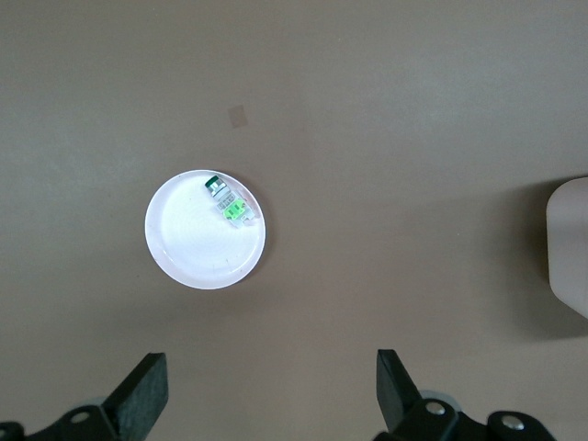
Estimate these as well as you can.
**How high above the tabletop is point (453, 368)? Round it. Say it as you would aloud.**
zero inches

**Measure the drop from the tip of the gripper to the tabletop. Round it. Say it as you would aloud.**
fifteen inches

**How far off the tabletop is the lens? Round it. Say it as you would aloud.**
twenty-one inches

